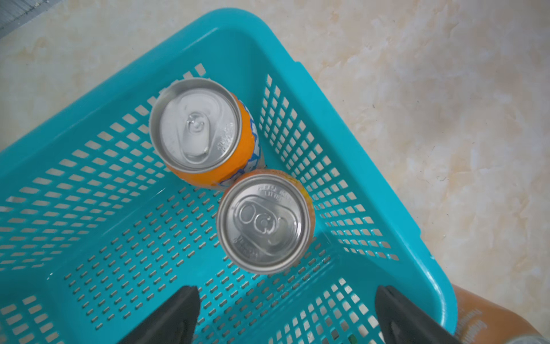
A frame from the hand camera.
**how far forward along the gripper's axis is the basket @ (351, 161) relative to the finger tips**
54 millimetres

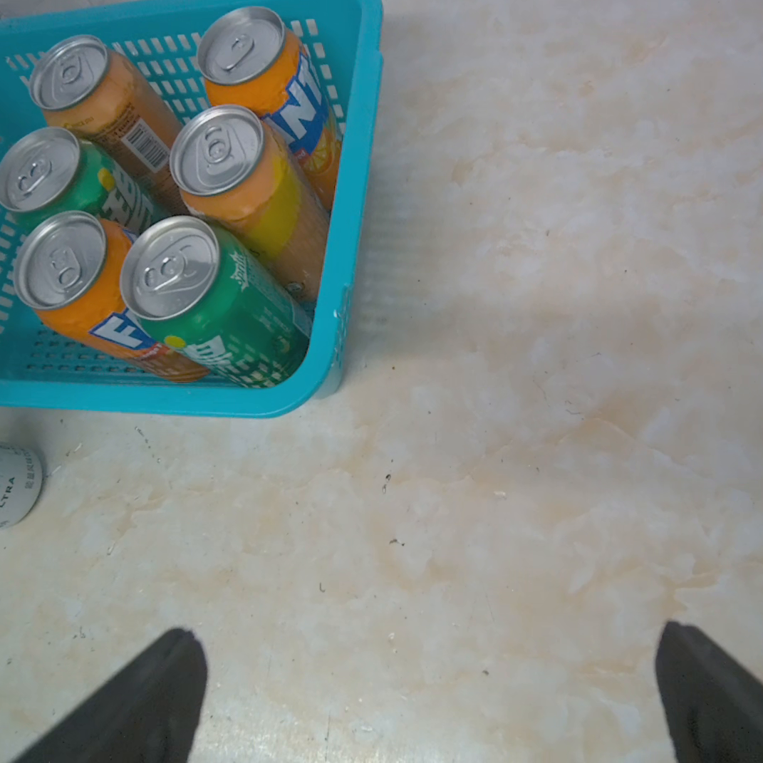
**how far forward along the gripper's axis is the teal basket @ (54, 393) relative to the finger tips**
145 millimetres

